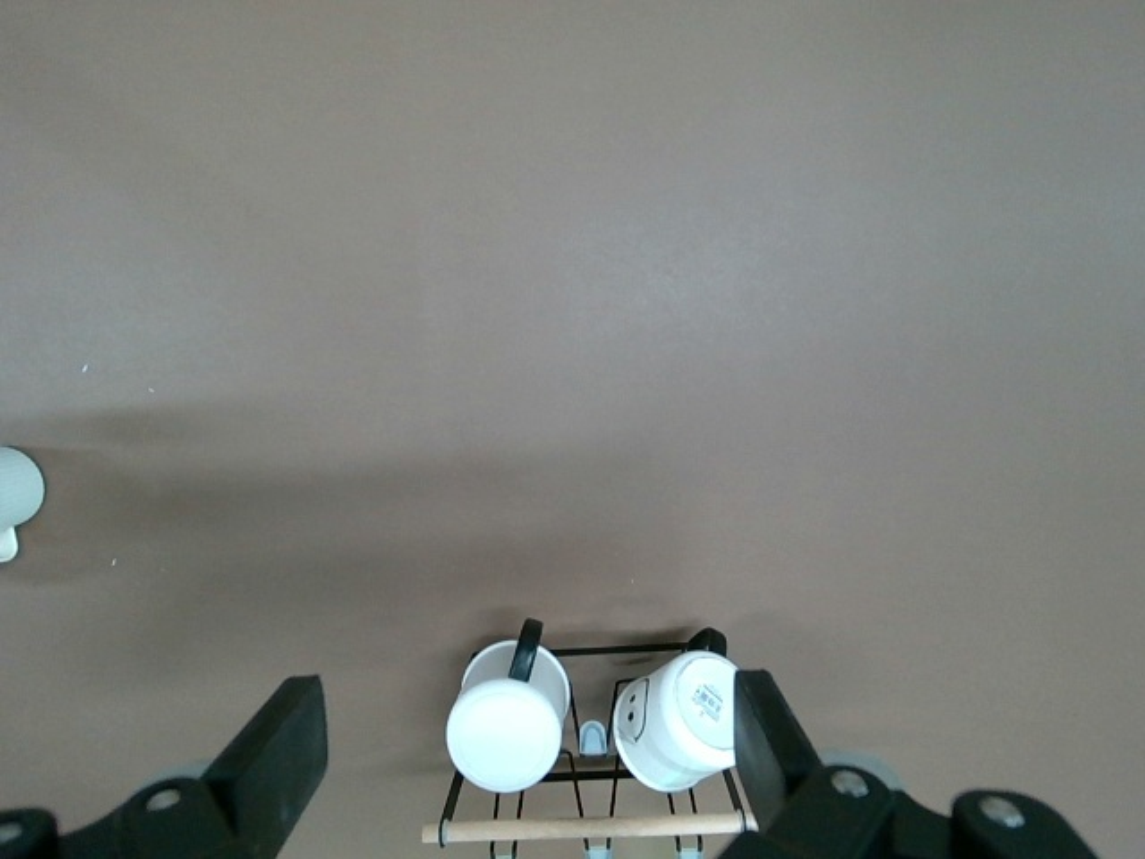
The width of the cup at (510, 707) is 0.08 m.
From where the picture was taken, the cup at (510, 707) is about 0.51 m away.
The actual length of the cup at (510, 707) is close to 0.13 m.
